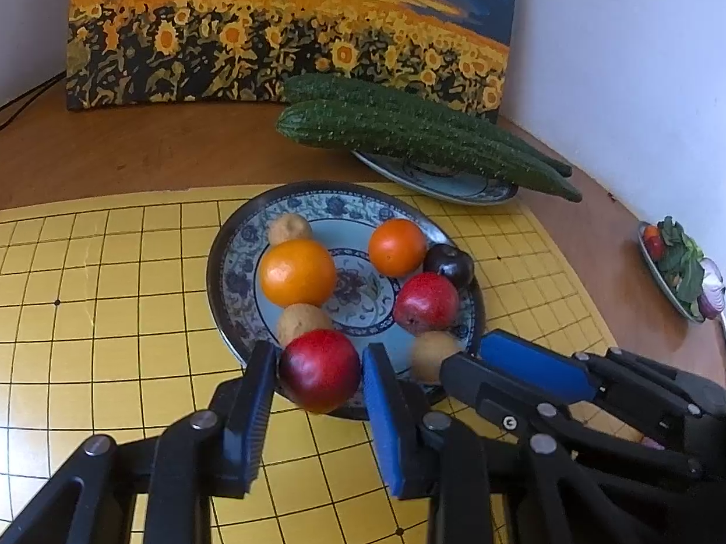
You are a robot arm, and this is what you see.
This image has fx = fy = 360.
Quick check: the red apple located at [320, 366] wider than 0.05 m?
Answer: no
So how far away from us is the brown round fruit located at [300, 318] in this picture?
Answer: roughly 0.146 m
